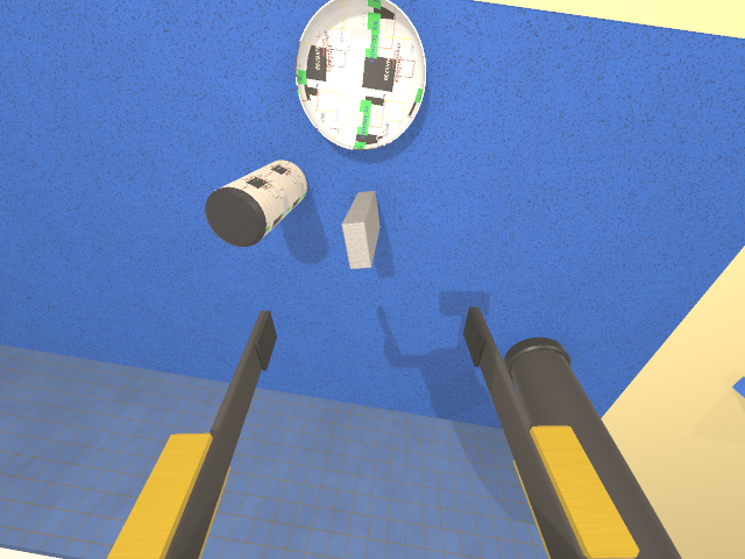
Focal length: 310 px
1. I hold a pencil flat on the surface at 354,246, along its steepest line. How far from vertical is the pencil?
Approximately 90°
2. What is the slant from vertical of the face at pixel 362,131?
Approximately 62°
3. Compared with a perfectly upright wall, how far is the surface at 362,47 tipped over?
Approximately 90°
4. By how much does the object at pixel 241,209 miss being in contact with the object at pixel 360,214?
Approximately 6 cm
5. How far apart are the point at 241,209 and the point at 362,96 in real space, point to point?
Approximately 17 cm
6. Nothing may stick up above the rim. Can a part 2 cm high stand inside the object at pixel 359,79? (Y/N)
Y
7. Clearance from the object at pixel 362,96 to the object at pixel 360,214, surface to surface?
Approximately 5 cm
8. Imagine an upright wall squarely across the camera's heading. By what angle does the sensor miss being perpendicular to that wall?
Approximately 31°
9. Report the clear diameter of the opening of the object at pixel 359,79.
Approximately 12 cm
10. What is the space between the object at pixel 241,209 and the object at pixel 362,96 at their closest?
Approximately 5 cm
